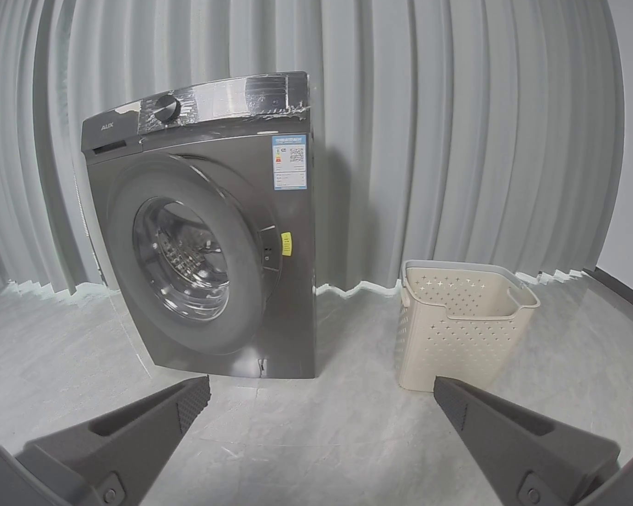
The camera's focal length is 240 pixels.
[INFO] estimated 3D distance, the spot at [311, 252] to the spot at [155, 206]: 15.3 in.
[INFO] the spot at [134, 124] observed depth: 16.8 in.
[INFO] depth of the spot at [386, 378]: 28.9 in.
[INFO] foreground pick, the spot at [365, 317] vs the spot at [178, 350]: The spot at [178, 350].
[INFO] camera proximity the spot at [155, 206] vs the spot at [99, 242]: The spot at [155, 206].
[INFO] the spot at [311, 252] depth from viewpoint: 22.0 in.
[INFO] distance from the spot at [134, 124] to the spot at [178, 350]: 26.5 in.
